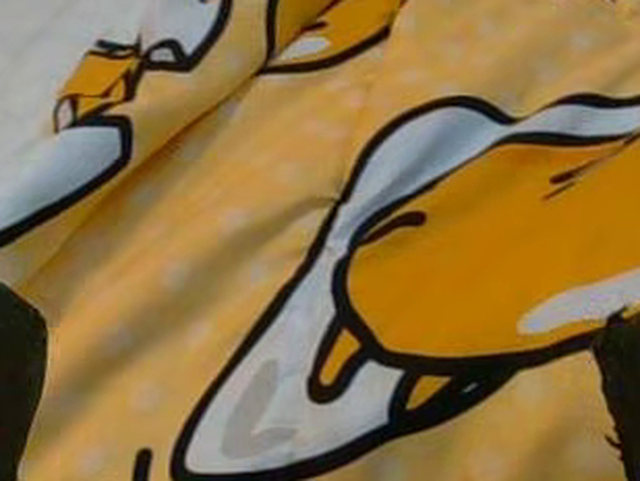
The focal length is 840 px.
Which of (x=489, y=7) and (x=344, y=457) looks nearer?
(x=344, y=457)

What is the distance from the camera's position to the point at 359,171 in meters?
0.322

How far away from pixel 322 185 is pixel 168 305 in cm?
7.5

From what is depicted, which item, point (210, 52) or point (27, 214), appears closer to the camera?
point (27, 214)

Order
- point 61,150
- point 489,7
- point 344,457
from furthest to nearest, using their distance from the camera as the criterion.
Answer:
point 489,7 → point 61,150 → point 344,457

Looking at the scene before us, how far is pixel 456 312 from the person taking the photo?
0.923 ft

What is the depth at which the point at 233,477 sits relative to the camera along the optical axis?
10.37 inches

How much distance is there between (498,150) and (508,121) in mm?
23

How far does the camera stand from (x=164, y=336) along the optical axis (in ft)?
0.957

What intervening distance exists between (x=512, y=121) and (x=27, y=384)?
0.286m

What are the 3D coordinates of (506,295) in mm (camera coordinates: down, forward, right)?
(19, 282, 61)

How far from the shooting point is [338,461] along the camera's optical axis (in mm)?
260

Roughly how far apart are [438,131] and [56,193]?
148 millimetres

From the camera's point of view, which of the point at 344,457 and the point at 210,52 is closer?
the point at 344,457

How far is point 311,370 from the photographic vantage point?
0.279 metres

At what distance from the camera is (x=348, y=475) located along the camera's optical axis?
0.847 ft

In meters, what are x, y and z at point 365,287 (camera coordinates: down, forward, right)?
(0.017, 0.294, 0.016)

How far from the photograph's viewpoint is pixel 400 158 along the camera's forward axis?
0.326 m

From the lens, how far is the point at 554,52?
1.242 ft

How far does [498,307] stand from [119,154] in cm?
15.0

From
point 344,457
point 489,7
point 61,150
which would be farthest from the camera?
point 489,7

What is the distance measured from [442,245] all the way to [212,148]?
0.336 feet

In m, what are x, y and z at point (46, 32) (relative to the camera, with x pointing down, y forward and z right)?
(-0.122, 0.489, -0.161)
